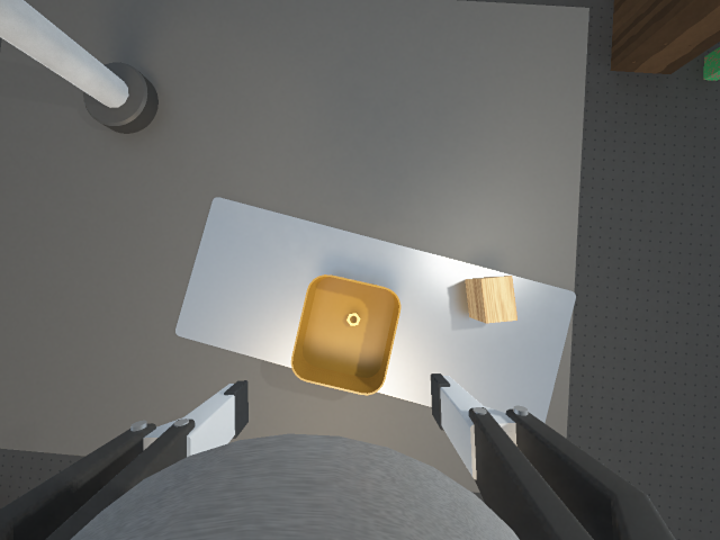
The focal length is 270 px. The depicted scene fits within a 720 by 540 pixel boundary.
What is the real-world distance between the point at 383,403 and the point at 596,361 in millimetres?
1399

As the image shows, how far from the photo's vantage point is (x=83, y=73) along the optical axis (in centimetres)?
31.7

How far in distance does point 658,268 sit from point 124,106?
193.8 centimetres

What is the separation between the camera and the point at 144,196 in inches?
15.46

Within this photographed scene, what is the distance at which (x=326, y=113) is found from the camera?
0.392 metres

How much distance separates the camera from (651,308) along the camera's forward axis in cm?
126.5

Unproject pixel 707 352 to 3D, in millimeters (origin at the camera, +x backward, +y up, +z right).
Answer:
(-1254, -378, 1587)

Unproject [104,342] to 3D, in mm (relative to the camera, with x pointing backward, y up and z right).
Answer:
(-387, -102, -361)

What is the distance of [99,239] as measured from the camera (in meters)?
0.392

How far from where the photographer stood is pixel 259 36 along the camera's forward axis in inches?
15.65

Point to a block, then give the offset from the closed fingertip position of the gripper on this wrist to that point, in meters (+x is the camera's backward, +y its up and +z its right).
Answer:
(492,298), offset (-0.180, 0.034, 0.167)

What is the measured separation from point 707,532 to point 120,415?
2.286 m

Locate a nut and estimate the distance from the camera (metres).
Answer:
(352, 323), 0.367 metres

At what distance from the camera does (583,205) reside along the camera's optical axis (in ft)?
4.218

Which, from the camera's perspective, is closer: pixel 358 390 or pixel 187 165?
pixel 358 390

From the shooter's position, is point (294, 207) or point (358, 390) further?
point (294, 207)

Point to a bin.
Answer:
[342, 342]

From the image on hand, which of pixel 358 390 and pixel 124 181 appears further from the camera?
pixel 124 181

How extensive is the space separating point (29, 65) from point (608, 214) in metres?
1.866

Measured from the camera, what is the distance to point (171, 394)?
38.3 centimetres
